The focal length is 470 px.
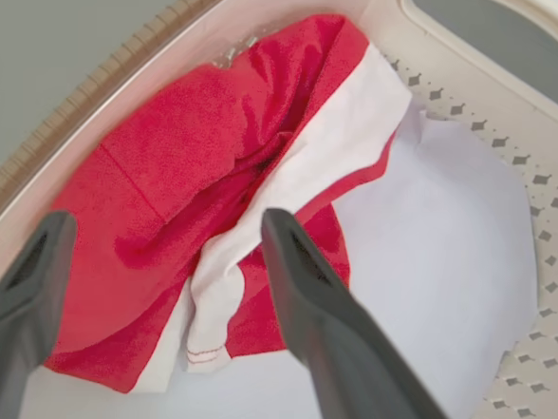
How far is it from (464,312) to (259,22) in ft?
0.591

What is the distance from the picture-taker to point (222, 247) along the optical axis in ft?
0.647

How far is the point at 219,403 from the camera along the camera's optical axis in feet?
0.816

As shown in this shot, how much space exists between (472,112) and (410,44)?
47 mm

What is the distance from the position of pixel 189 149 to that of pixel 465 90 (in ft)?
0.461

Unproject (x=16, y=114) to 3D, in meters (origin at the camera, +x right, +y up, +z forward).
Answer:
(-0.190, 0.070, 0.306)

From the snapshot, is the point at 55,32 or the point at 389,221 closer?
the point at 389,221

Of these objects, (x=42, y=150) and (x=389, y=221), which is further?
(x=389, y=221)

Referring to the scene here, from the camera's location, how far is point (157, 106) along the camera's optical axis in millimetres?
194

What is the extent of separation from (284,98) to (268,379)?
147 millimetres

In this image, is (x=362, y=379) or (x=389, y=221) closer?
(x=362, y=379)

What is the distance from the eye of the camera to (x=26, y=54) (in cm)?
31.7

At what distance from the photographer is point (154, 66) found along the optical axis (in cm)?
19.7

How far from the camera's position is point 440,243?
0.903ft

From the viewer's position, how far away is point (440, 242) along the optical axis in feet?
0.904

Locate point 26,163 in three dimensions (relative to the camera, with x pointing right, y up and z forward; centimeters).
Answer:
(-10.1, 1.8, 17.0)

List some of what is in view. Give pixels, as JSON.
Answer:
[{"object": "white band", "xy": [313, 159]}, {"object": "oval cream basket", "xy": [510, 6]}]

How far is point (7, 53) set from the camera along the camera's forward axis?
0.314 meters
